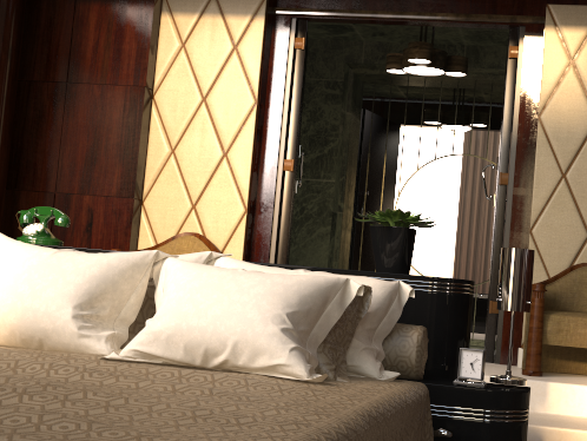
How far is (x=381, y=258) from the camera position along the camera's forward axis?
324 centimetres

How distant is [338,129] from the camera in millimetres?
7169

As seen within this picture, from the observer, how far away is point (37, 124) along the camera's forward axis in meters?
5.85

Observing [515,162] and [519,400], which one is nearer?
[519,400]

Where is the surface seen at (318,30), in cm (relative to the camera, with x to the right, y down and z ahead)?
(17, -127, 699)

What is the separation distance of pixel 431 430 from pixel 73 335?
0.96 metres

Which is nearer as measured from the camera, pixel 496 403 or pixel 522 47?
pixel 496 403

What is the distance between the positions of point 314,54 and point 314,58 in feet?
0.08

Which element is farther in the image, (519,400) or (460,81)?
(460,81)

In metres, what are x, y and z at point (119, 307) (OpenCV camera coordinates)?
(-0.44, 0.22, 2.68)

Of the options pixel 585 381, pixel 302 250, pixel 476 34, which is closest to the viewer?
pixel 585 381

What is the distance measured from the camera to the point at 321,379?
2376 mm

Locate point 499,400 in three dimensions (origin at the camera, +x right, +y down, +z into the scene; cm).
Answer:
(56, 49, 280)

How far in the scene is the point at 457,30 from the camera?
260 inches

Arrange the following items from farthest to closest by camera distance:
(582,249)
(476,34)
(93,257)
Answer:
1. (476,34)
2. (582,249)
3. (93,257)

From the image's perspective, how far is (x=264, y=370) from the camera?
8.08 ft

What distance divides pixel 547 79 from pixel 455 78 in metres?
1.91

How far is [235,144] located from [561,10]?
185 cm

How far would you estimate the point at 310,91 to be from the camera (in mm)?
7241

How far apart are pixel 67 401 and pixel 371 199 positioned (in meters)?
5.78

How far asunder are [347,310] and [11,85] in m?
3.48

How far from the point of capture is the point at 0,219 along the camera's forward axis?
18.5 feet

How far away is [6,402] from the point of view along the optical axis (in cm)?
169
